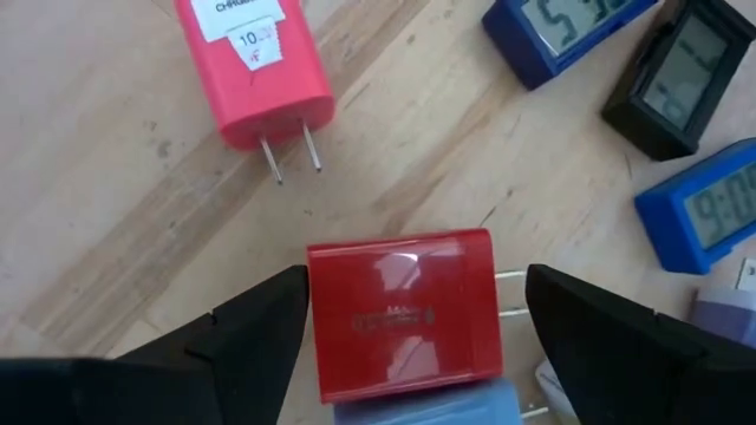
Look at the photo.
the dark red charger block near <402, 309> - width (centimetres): 4.5
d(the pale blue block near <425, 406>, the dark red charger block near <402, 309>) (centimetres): 3.0
